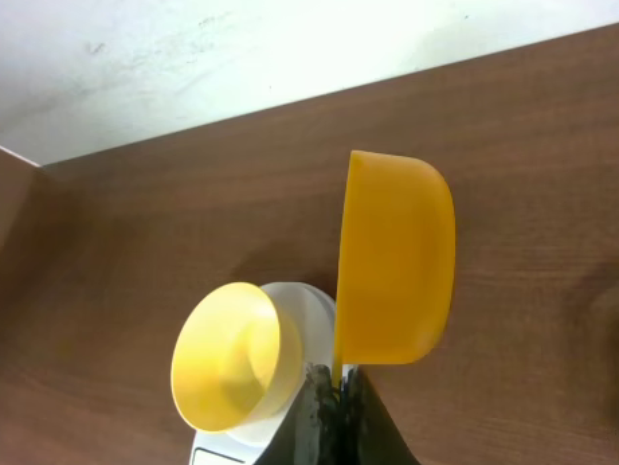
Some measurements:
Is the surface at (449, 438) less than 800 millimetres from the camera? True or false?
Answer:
true
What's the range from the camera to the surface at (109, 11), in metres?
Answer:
0.522 metres
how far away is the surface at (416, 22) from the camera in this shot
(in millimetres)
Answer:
427 millimetres
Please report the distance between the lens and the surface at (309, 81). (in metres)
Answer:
0.550 metres
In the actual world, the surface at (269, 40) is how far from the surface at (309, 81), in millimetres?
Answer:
72 millimetres
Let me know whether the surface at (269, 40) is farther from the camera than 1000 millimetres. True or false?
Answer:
false
